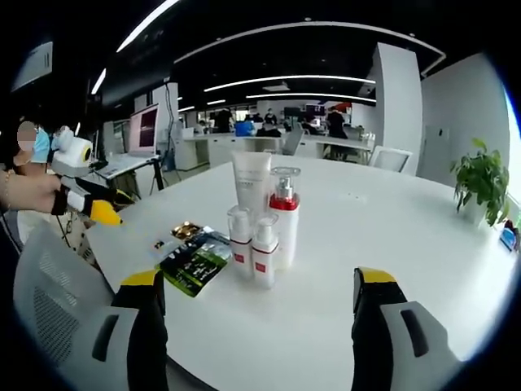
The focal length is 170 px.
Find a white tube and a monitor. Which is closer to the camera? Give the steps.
White tube: at (250, 164), depth ~ 23.5 cm
Monitor: at (143, 121), depth ~ 64.9 cm
Compare the depths: 23.5 < 64.9
Closer to the camera: white tube
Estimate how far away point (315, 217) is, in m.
0.427
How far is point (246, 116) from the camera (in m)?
5.384
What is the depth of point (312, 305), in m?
0.202
